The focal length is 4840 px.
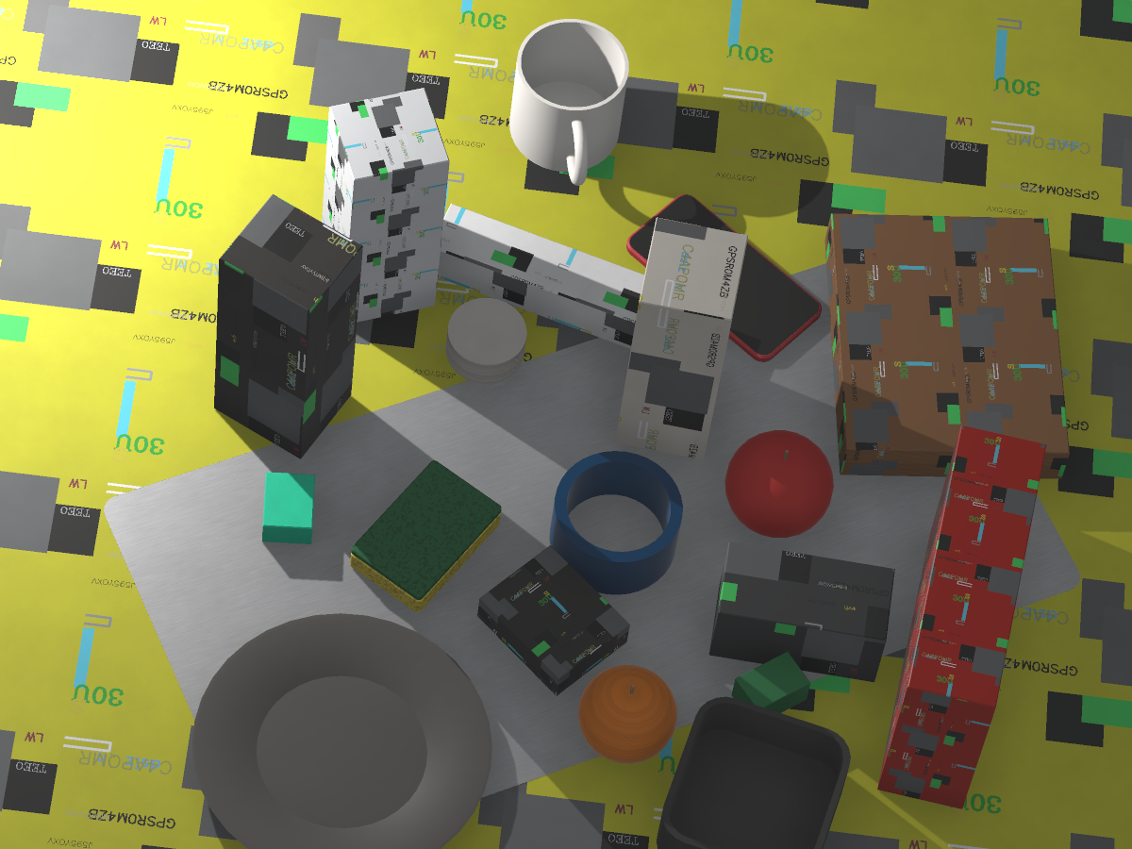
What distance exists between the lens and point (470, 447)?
11.755 feet

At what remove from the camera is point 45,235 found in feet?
11.976

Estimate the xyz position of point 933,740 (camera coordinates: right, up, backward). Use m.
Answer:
(0.257, -0.221, -3.384)

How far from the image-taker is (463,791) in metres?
3.420

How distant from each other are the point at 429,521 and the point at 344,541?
6.6 centimetres

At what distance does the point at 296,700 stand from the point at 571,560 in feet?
0.742

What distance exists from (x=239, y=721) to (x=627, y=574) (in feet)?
0.992

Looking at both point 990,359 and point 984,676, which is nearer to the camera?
point 984,676

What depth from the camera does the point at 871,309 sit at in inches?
142.86

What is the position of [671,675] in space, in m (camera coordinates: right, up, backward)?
(0.076, -0.182, -3.497)

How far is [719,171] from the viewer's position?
3.730m

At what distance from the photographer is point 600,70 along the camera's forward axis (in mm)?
3729

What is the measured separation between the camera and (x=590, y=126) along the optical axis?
367.1 centimetres

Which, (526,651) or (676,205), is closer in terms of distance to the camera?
(526,651)

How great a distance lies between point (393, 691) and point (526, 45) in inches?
21.00

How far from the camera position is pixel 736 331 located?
3.645 meters
